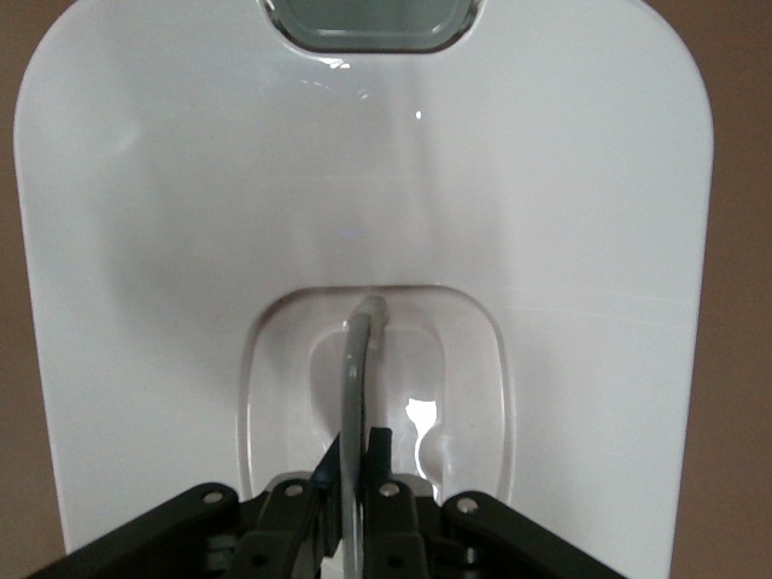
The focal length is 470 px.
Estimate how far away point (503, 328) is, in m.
0.165
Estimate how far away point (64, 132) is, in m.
0.135
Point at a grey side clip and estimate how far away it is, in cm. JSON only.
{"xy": [368, 18], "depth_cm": 14.0}
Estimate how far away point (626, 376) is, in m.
0.162
